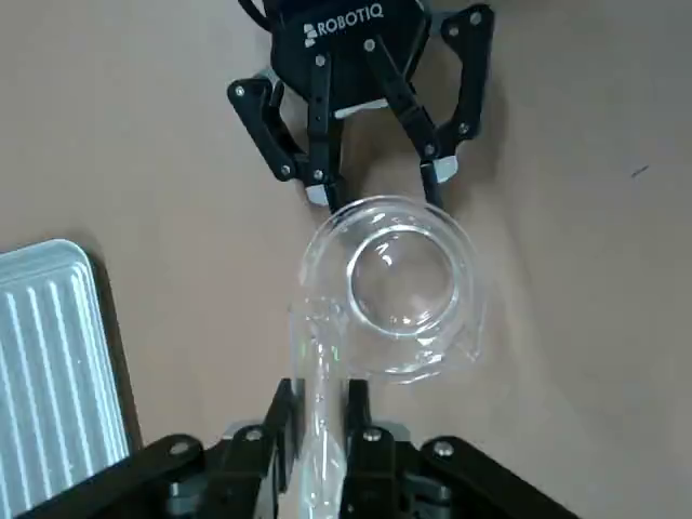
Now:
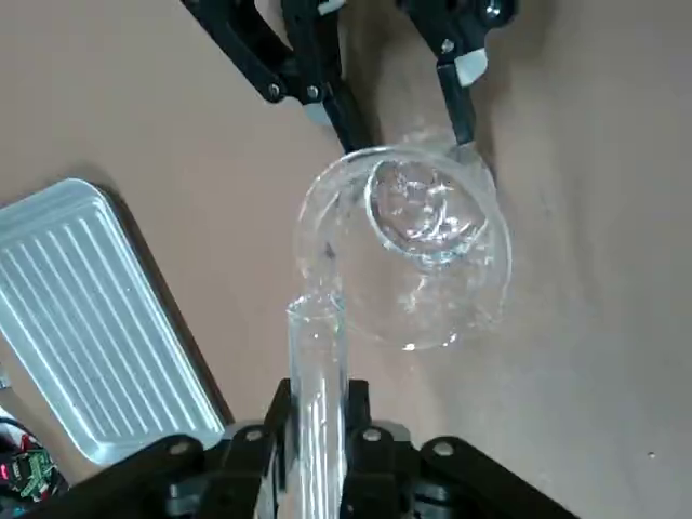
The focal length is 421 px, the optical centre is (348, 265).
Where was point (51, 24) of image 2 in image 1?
[89, 115]
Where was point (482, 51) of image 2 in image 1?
[454, 157]
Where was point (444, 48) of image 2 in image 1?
[427, 151]
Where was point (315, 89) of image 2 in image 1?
[320, 172]
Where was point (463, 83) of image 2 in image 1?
[439, 180]
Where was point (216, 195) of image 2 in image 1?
[203, 269]
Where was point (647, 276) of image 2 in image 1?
[590, 363]
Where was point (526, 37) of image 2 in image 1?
[481, 164]
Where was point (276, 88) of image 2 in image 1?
[287, 168]
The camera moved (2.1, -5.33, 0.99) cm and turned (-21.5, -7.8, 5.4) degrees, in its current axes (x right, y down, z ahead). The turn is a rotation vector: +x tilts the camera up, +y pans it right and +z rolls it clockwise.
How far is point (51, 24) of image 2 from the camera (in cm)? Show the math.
In image 1: (89, 115)
Lens distortion: small
Corrected for the turn = (89, 115) rotated by (21.5, 7.8, -5.4) degrees = (94, -49)
Disparity in y = -49 - 24 = -73 px
Pixels from centre = -49 - 265 = -314 px
Depth = (focal length * move down - pixels from centre * move ahead) / disparity = (421 * (-5.33) - (-314) * 0.99) / (-73) = (-2243.93 - (-310.86)) / (-73) = -1933.07 / (-73) = 26.5 cm
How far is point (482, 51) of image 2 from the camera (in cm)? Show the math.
In image 1: (454, 157)
Lens distortion: small
Corrected for the turn = (454, 157) rotated by (21.5, 7.8, -5.4) degrees = (525, -68)
Disparity in y = -68 - 51 = -119 px
Pixels from centre = -68 - 265 = -333 px
Depth = (focal length * move down - pixels from centre * move ahead) / disparity = (421 * (-5.33) - (-333) * 0.99) / (-119) = (-2243.93 - (-329.67)) / (-119) = -1914.26 / (-119) = 16.1 cm
